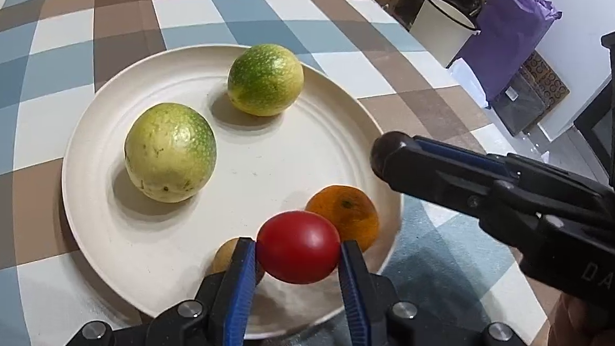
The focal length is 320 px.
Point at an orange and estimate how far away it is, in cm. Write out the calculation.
Location: (346, 206)
Opposite edges: (322, 190), (376, 237)
Span in pixels = √((376 - 322)² + (237 - 190)²) = 72 px
Real span ≈ 3.8 cm
Depth = focal length × real span / span in pixels = 320 × 3.8 / 72 = 16.9 cm
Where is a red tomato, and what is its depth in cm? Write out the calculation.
Location: (299, 244)
Opposite edges: (256, 247), (339, 247)
Span in pixels = 339 - 256 = 83 px
Real span ≈ 3.1 cm
Depth = focal length × real span / span in pixels = 320 × 3.1 / 83 = 12.0 cm
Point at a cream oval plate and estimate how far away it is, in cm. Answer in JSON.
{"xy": [153, 251], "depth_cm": 15.0}
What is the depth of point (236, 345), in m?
0.08
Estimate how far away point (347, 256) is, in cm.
11.4
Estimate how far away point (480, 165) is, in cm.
13.2
